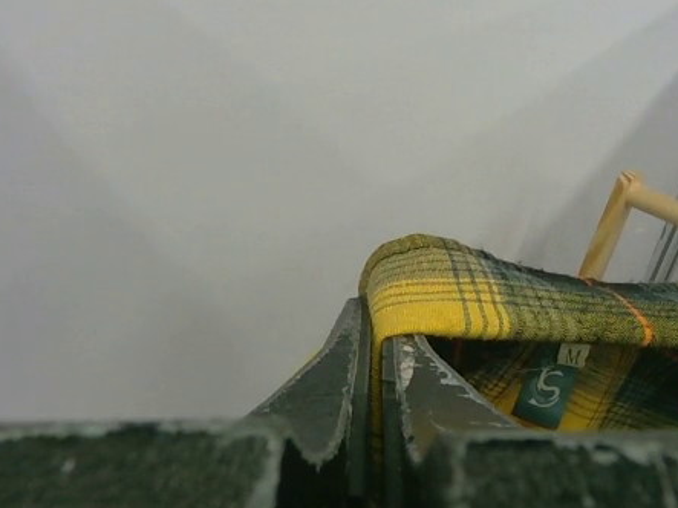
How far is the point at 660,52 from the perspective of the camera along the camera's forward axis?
0.788 meters

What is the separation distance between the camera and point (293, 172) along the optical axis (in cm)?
72.1

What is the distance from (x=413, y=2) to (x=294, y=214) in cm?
28.8

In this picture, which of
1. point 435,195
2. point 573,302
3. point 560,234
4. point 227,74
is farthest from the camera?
point 560,234

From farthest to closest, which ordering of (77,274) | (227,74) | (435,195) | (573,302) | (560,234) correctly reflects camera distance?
(560,234), (435,195), (77,274), (227,74), (573,302)

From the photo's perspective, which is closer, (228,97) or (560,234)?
(228,97)

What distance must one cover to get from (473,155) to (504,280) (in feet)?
2.180

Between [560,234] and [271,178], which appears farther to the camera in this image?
[560,234]

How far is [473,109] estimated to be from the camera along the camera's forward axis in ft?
2.441

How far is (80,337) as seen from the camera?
75.2 centimetres

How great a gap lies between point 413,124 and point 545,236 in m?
0.287

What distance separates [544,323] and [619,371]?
0.298 feet

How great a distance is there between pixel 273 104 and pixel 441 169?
0.769 feet

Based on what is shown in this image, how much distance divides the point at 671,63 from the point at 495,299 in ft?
2.790

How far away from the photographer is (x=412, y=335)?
11.4 centimetres

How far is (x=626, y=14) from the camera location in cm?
74.4

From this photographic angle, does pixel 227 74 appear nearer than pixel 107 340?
Yes

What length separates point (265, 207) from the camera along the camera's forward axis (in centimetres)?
73.3

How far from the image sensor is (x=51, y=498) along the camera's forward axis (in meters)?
0.034

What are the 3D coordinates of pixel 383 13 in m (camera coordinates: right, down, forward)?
(0.050, -0.273, 0.662)

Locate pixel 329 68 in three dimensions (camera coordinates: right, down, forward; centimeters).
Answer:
(-1.0, -21.2, 67.6)

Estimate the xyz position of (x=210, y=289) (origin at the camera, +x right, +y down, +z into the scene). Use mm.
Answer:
(-159, 44, 764)

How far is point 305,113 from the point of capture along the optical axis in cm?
69.4
